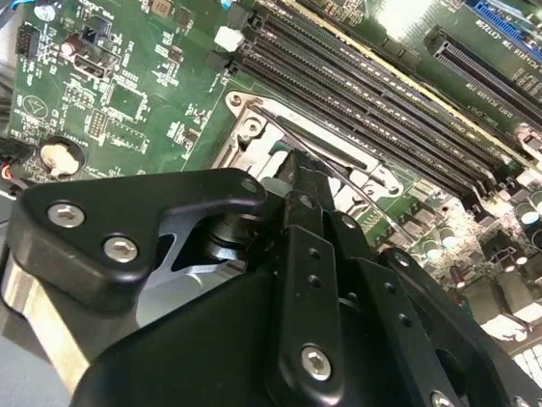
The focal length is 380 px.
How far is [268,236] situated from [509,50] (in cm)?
12.8

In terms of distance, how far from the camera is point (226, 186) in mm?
104

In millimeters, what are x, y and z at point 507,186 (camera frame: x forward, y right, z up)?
(175, 110, 8)

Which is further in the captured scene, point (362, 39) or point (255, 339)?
point (362, 39)

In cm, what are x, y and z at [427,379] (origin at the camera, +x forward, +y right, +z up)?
(6.8, 2.8, -3.2)

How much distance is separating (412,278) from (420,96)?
0.092 meters

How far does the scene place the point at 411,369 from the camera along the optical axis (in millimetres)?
68

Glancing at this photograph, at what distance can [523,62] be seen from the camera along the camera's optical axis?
0.154 meters

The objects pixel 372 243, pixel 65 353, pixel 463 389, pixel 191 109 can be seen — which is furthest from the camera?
pixel 372 243

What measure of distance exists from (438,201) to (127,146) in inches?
6.58

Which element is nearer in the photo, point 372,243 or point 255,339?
point 255,339

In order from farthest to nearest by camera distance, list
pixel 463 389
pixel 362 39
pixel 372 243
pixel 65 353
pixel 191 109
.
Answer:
pixel 372 243, pixel 191 109, pixel 362 39, pixel 463 389, pixel 65 353

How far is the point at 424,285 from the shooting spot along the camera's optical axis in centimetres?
10.7

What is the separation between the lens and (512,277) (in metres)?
0.224

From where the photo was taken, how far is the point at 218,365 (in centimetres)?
6.3

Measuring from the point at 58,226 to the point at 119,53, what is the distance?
128 mm

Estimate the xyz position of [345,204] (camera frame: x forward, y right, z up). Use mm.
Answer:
(204, 40, -1)

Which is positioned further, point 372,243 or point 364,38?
point 372,243

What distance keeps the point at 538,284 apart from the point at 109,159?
25.0cm

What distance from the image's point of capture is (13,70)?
7.64 inches

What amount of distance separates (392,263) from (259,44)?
10.3cm

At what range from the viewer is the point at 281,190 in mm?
129

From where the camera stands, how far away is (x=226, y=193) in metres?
0.102
